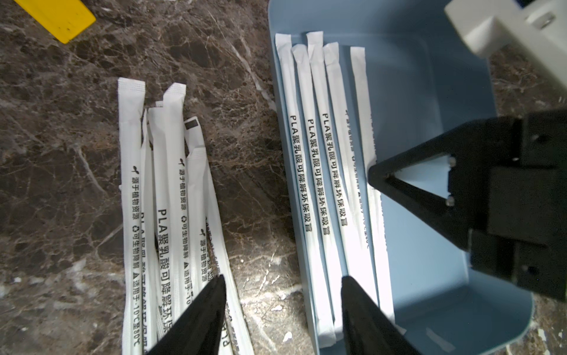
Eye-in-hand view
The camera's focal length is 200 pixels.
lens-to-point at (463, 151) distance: 105 millimeters.
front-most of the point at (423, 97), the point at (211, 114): The point at (211, 114).
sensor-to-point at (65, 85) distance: 142 millimeters.
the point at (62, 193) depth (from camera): 136 millimeters.
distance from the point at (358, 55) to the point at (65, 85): 233 millimeters.
